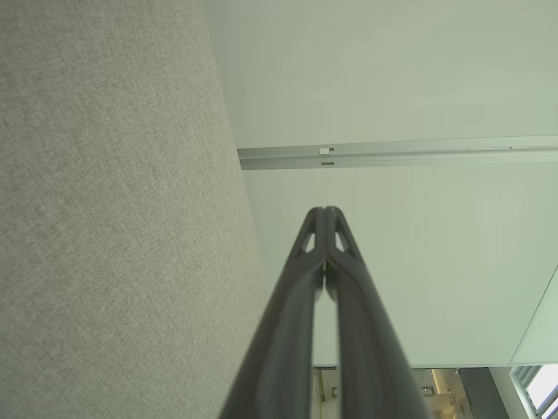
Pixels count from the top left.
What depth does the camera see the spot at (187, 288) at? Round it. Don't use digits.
twenty-six centimetres
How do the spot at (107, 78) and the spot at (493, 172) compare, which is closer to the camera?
the spot at (107, 78)
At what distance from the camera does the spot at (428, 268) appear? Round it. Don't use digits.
eighty-one centimetres
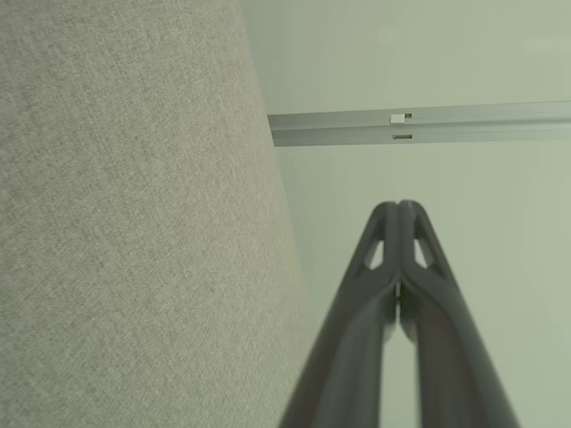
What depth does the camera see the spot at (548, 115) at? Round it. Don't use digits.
fifty-eight centimetres
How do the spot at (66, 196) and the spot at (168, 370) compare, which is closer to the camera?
the spot at (66, 196)
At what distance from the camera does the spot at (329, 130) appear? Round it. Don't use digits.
seventy centimetres
